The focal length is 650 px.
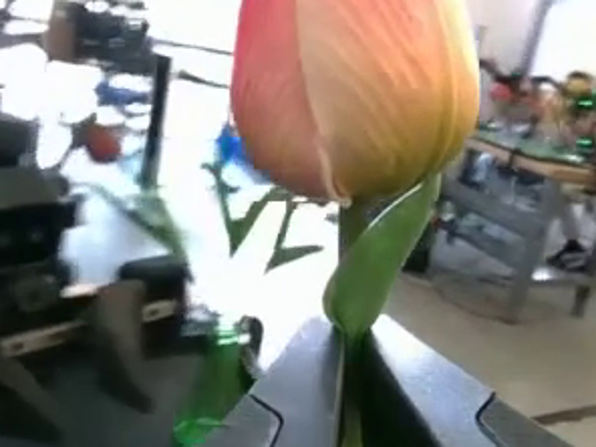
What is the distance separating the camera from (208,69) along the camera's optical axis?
4.468 m

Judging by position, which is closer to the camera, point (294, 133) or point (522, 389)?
point (294, 133)

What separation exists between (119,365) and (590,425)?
254.1 centimetres

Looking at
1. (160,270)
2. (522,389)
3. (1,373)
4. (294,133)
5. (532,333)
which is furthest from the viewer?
(532,333)

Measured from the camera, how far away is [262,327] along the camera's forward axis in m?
0.827

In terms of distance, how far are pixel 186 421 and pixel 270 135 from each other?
0.566 m

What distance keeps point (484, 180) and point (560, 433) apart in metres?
1.887

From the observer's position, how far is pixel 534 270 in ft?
10.944

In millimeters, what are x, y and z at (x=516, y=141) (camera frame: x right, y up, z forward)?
(1158, 432, 3482)

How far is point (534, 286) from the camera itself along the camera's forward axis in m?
3.482

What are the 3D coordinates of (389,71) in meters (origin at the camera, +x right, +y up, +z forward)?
(0.013, 0.021, 0.092)

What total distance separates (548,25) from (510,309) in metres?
1.918

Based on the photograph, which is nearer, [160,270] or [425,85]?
[425,85]

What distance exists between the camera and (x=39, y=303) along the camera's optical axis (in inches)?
13.42

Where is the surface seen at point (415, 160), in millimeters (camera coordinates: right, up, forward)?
(17, 9, 95)

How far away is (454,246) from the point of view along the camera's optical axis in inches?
156.58

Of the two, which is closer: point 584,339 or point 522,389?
point 522,389

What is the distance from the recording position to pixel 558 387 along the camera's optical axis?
2717 millimetres

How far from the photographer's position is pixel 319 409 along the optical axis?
0.231 ft

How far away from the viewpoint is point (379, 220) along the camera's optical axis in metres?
0.100

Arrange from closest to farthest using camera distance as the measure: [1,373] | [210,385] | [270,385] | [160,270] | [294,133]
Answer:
[270,385], [294,133], [1,373], [160,270], [210,385]

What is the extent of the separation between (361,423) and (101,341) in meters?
0.280
